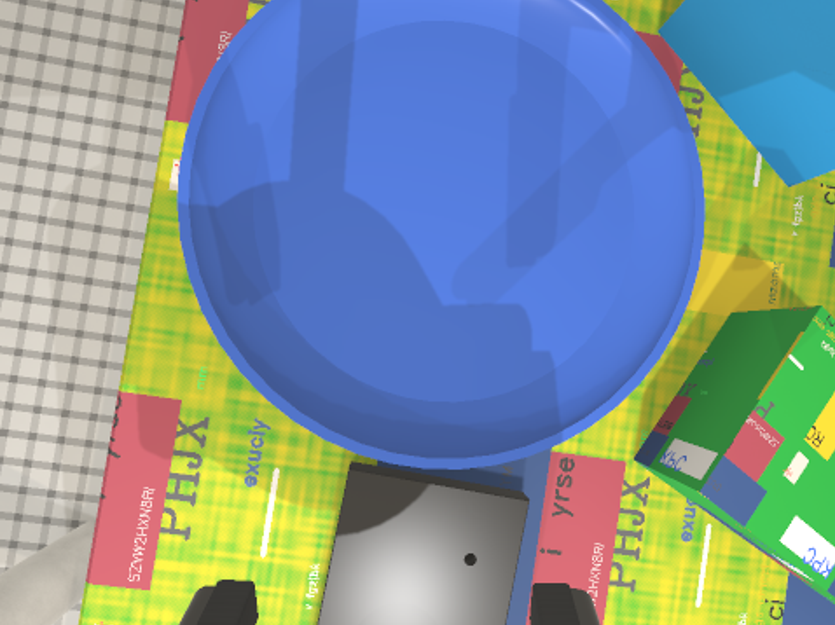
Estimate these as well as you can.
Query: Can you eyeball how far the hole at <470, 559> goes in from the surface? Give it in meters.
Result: 0.005
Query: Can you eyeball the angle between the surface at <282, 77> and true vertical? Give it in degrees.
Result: 69
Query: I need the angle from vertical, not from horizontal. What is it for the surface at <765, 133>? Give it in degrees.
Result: 0
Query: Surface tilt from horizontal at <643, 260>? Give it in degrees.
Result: 21
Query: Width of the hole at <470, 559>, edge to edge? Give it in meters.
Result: 0.004
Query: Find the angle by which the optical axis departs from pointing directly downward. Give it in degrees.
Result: 4
